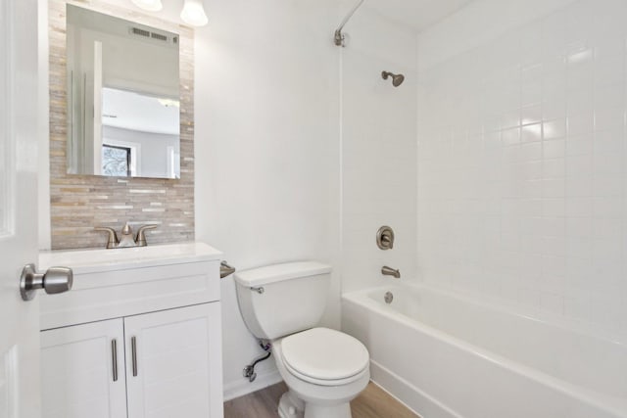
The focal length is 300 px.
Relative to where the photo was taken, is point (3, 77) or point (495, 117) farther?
point (495, 117)

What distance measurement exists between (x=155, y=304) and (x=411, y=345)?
4.13ft

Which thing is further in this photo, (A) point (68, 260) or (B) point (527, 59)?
(B) point (527, 59)

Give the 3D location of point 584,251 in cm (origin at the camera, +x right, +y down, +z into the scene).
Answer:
(140, 22, 156)

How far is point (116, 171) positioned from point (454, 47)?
2.26 metres

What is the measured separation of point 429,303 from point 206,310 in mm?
1630

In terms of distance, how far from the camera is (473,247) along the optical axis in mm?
2043

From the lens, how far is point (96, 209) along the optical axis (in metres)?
1.32

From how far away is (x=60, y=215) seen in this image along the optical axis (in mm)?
1254

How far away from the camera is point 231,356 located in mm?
1648

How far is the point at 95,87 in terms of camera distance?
4.31 feet

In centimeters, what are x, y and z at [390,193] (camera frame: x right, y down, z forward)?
(57, -12, 225)

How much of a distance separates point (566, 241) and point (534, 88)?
0.87m

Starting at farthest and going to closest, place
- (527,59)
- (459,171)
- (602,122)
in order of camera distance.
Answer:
1. (459,171)
2. (527,59)
3. (602,122)

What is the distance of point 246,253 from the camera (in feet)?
5.54

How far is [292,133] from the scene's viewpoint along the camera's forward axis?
1.84 meters

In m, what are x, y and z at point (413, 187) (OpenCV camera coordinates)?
(0.79, -0.17, 2.39)

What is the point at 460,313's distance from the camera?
1.99m

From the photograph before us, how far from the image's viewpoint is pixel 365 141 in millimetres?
2125

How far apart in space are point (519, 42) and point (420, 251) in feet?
4.91

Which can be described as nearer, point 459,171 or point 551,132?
point 551,132

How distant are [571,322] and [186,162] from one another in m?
2.16

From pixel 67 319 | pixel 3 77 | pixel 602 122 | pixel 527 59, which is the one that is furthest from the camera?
pixel 527 59
